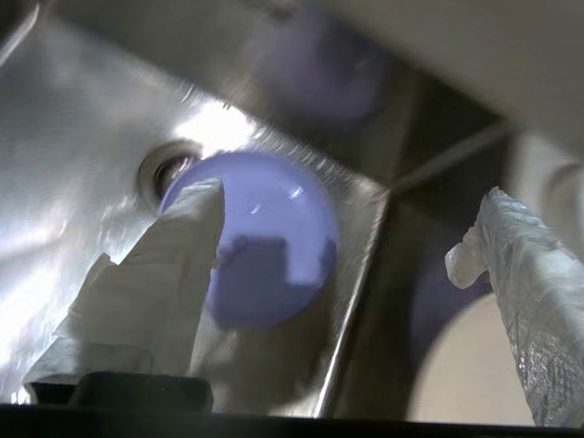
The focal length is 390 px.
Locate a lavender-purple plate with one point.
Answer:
(264, 238)

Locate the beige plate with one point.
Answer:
[465,370]

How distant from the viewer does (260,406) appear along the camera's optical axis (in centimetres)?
42.4

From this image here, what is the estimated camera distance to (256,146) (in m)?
0.493

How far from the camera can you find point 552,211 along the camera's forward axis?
12.14 inches

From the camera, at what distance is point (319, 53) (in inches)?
14.71

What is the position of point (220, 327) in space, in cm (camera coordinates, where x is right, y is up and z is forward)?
(-7.7, -11.8, 43.0)

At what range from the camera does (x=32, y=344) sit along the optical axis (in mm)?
384

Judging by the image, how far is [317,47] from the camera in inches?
14.45

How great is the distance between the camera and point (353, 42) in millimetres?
347

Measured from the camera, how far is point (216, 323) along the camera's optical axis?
42.8cm

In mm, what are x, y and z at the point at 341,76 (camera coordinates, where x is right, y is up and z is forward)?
(49, 141, 388)
